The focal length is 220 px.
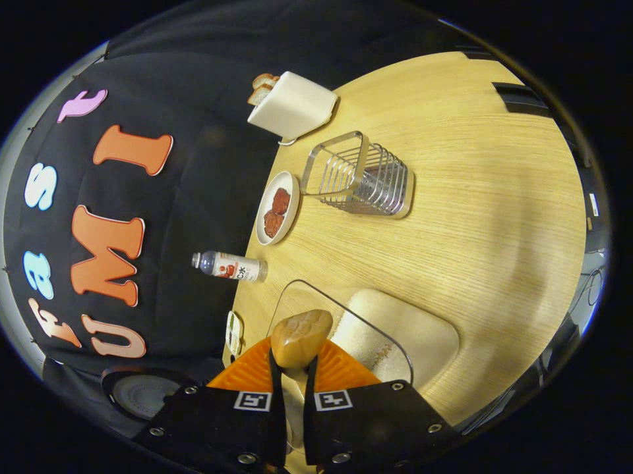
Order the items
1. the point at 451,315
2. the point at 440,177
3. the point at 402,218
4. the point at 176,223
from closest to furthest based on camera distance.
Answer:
the point at 451,315 < the point at 440,177 < the point at 402,218 < the point at 176,223

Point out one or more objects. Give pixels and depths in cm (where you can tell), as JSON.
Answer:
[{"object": "light-brown wooden spoon", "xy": [301, 337], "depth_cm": 9.0}, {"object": "white toaster", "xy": [293, 105], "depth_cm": 35.2}, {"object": "pale wooden table", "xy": [487, 218]}, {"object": "small clear bottle", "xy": [229, 266]}, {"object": "square wire chopstick holder", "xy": [358, 175]}]

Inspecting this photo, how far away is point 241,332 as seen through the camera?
1.897 feet

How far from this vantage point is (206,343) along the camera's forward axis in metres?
0.743

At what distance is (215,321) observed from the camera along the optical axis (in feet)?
2.442

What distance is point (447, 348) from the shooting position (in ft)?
0.470

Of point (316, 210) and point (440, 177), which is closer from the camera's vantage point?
point (440, 177)

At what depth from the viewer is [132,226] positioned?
0.499 meters

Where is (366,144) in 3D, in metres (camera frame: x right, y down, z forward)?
(0.049, -0.098, 0.177)

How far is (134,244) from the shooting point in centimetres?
51.2

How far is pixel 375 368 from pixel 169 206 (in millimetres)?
727

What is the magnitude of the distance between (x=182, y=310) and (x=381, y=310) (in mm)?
774

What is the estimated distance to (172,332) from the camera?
0.644 m

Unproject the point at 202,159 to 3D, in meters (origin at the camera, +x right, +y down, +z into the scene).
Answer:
(-0.376, -0.302, 0.589)

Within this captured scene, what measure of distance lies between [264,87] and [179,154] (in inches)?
16.05

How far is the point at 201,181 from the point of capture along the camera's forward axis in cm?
60.6

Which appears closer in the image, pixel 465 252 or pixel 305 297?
pixel 465 252

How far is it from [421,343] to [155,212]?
0.765m
